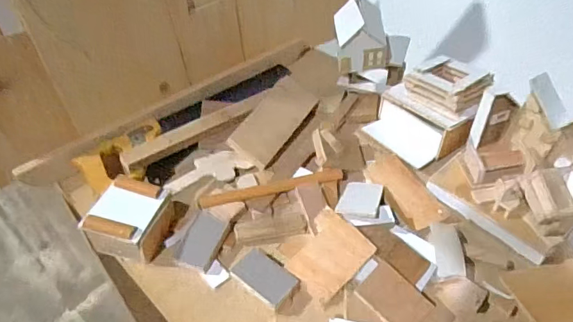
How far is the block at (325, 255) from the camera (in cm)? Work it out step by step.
Edges: (361, 233), (307, 292)
Real size ≈ 9.7 cm
Apparent size = √((361 - 307)² + (292 - 233)²) = 80 px
Focal length ≈ 440 px
Depth = focal length × real size / apparent size = 440 × 9.7 / 80 = 53.4 cm
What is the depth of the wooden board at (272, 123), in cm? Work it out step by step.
Edges: (302, 87), (243, 157)
Real size ≈ 14.5 cm
Apparent size = √((302 - 243)² + (157 - 87)²) = 92 px
Depth = focal length × real size / apparent size = 440 × 14.5 / 92 = 69.3 cm
